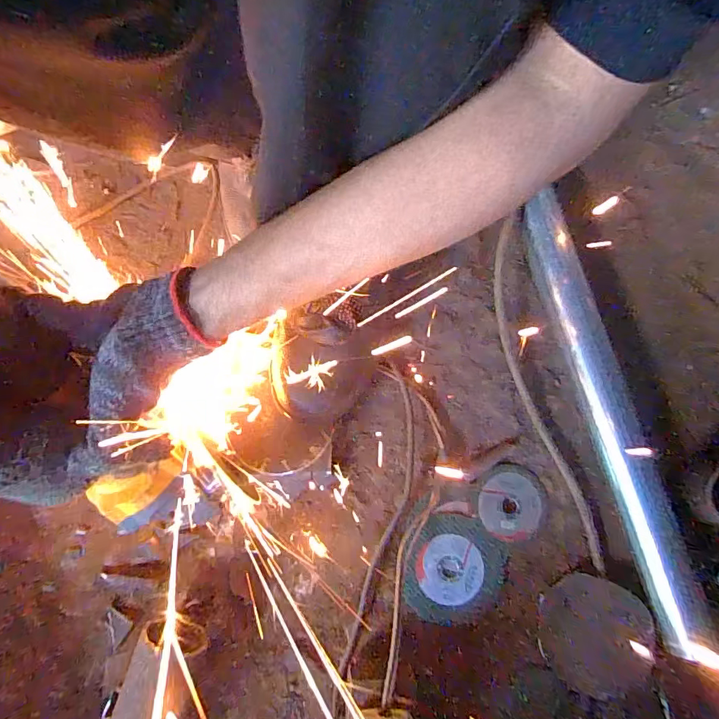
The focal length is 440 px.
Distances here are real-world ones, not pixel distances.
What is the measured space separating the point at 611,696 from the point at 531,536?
15.6 cm

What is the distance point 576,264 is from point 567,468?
21.5 cm

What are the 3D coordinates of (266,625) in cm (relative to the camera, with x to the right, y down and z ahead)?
(-9.3, 26.8, 44.7)

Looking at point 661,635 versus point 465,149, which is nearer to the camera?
point 465,149

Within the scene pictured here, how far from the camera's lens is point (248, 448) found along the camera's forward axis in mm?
450

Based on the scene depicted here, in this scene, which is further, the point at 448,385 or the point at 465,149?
the point at 448,385

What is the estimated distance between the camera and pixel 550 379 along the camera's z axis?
488 millimetres

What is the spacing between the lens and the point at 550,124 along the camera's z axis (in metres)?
0.191

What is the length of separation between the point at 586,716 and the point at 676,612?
0.432ft

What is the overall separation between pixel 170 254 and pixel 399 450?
0.334 meters

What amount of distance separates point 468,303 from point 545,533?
25.7 centimetres

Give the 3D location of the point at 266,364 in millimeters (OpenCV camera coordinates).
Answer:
(-93, 5, 443)

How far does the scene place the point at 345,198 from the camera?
224 millimetres

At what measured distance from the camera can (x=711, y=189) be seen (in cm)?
35.4

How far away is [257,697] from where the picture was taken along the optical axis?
439 mm

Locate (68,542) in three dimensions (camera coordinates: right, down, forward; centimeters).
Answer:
(-29.8, 18.6, 45.3)

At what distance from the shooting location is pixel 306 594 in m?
0.449

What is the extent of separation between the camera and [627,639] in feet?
1.444

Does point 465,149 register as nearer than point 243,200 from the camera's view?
Yes

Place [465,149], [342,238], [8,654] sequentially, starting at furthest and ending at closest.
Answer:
[8,654] → [342,238] → [465,149]

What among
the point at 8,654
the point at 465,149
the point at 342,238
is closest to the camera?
the point at 465,149

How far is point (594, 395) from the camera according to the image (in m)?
0.449

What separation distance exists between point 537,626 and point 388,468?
0.215 meters
